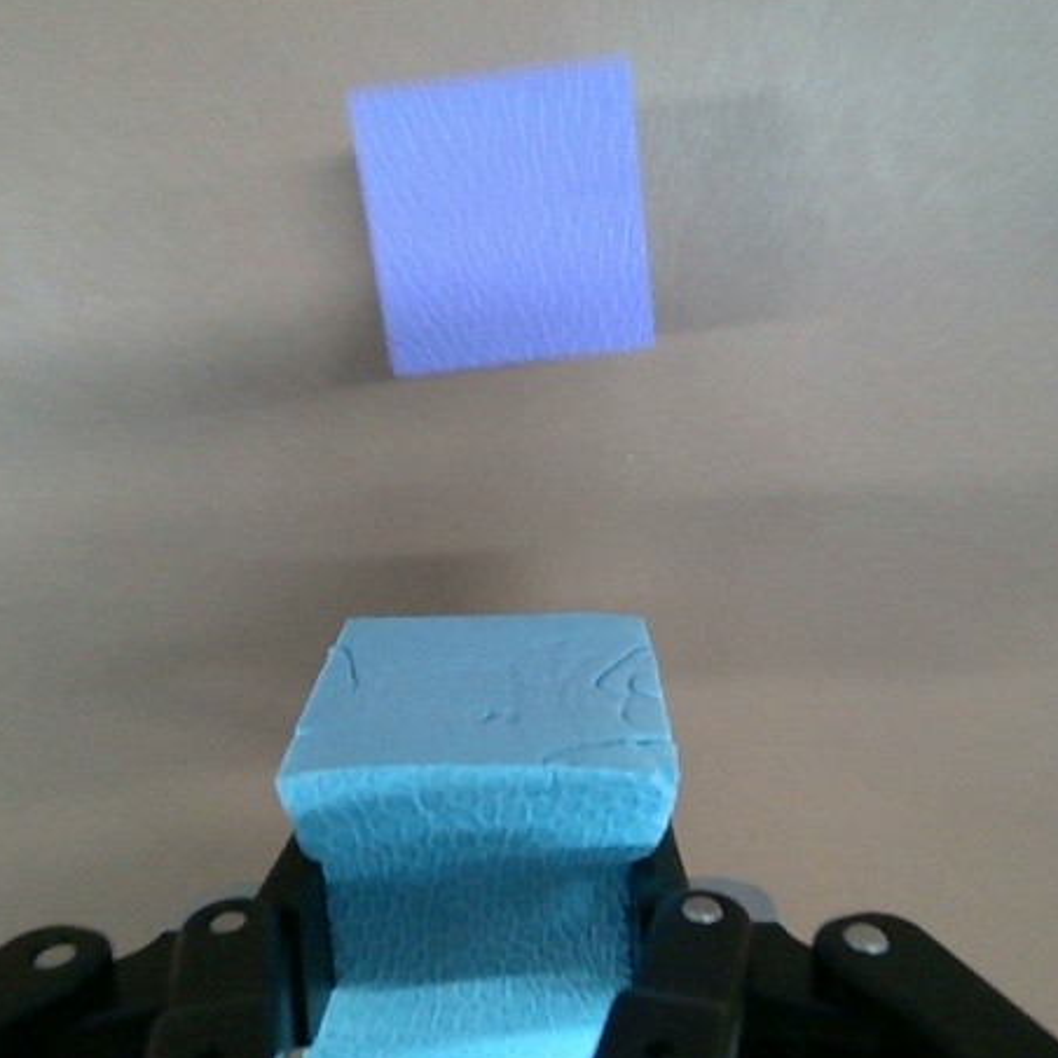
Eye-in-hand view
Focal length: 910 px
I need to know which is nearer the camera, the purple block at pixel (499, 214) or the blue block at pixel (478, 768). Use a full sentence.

Of the purple block at pixel (499, 214) and the blue block at pixel (478, 768), the camera is closer to the blue block.

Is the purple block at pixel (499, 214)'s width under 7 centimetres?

yes

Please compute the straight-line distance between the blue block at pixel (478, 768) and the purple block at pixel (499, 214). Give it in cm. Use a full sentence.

The 3D distance between the blue block at pixel (478, 768) and the purple block at pixel (499, 214) comes to 11.1 centimetres.

